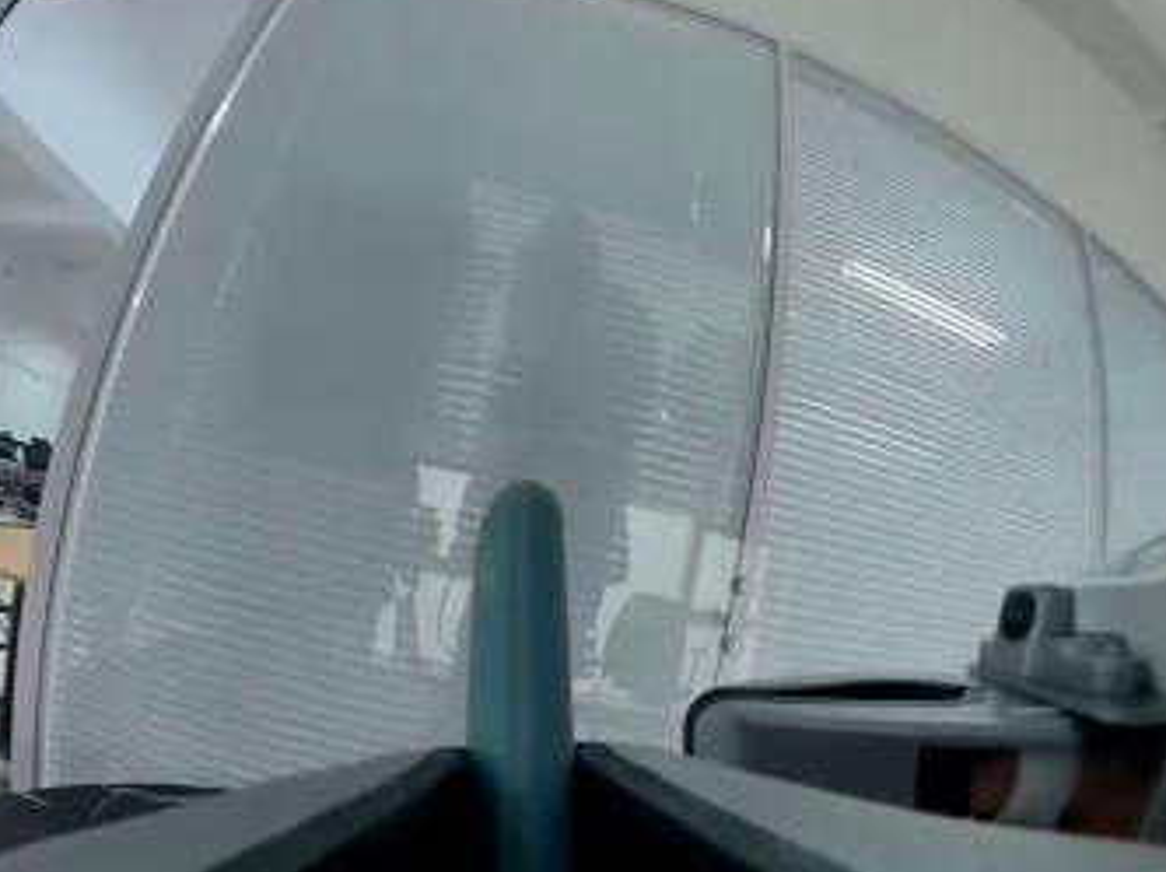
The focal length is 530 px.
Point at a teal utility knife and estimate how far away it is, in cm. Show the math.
Location: (516, 660)
Opposite edges: (467, 744), (572, 744)
Size in pixels = 572 - 467 = 105 px
Actual size: about 2.3 cm
Depth = focal length * actual size / size in pixels = 530 * 2.3 / 105 = 11.6 cm
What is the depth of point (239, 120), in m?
0.80
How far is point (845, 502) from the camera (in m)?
0.88
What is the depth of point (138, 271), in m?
0.75
